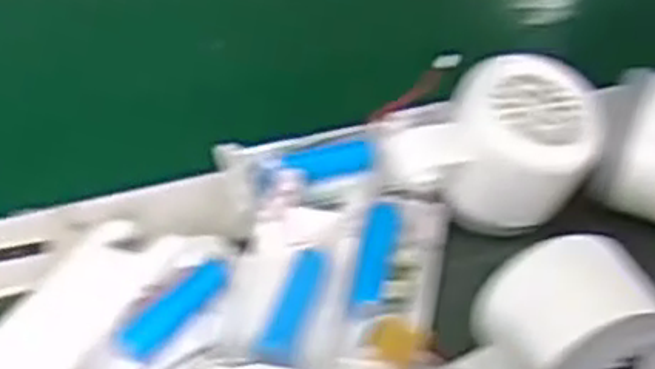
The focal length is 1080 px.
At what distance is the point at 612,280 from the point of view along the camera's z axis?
0.366 meters

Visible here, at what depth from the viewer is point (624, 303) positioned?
361mm

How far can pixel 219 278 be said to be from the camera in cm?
41.9

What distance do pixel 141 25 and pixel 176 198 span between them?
20.59 inches

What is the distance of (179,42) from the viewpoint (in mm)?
967

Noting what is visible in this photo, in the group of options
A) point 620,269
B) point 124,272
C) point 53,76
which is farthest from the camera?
point 53,76

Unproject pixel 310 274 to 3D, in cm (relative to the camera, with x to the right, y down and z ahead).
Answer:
(-0.6, 3.4, 40.6)

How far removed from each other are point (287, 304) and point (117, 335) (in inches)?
2.48

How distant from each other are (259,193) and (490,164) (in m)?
0.094

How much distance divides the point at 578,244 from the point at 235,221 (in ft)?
0.472

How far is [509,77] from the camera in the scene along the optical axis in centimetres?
43.4

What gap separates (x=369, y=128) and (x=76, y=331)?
155mm

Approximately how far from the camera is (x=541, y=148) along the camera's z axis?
42.2cm

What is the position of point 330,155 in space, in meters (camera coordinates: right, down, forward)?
(0.001, -0.012, 0.456)

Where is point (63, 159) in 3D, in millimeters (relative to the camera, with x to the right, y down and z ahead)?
(-226, -21, 927)

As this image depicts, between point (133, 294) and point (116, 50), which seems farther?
point (116, 50)

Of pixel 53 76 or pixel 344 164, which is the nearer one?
pixel 344 164

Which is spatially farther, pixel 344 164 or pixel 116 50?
pixel 116 50

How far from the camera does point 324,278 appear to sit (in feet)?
1.338

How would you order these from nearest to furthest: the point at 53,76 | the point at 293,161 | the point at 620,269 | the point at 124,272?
the point at 620,269, the point at 124,272, the point at 293,161, the point at 53,76

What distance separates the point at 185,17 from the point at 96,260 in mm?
580

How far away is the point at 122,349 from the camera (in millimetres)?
391

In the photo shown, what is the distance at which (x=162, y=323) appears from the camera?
0.402 metres
